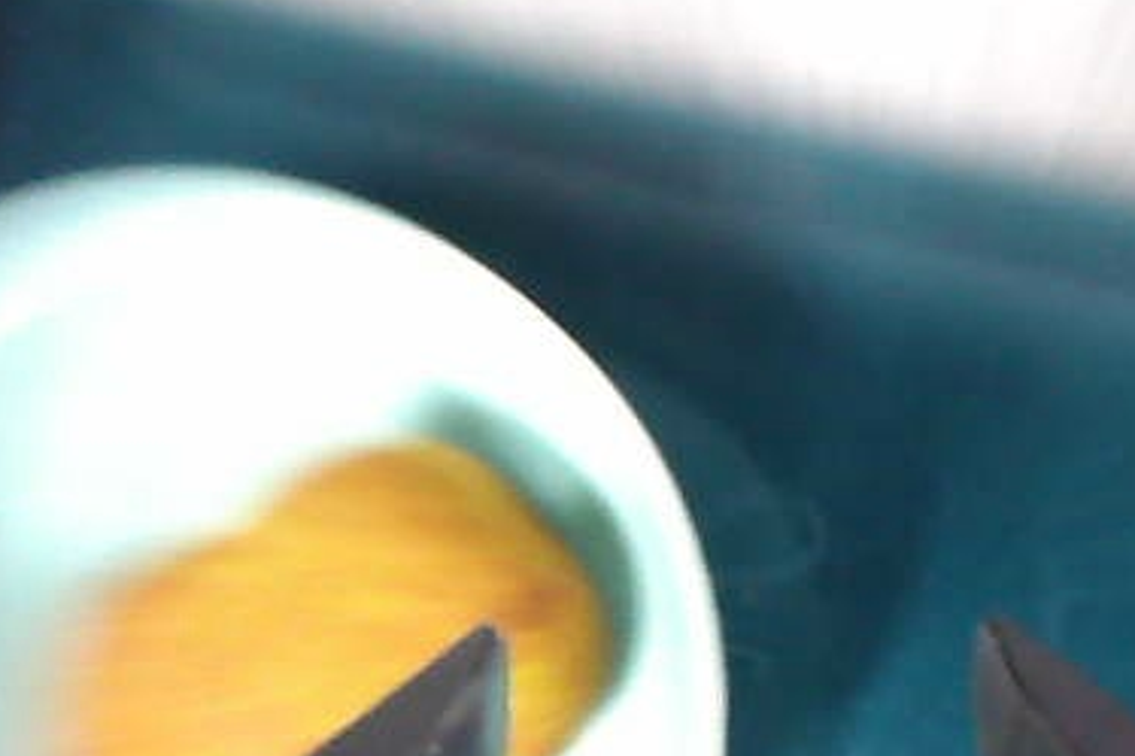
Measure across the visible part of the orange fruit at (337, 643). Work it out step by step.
Actual span: about 6.9 cm
Edges: (56, 701), (597, 591)
Apparent span = sqrt((597 - 56)^2 + (701 - 591)^2) = 552 px
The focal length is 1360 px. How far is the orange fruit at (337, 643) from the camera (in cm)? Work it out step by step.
Distance from the camera = focal length * actual span / apparent span = 1360 * 6.9 / 552 = 17.0 cm
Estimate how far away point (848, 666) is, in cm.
19.9
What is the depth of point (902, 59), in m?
0.214
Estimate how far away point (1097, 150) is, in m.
0.207
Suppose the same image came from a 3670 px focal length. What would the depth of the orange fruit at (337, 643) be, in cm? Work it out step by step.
Distance from the camera = focal length * actual span / apparent span = 3670 * 6.9 / 552 = 45.9 cm
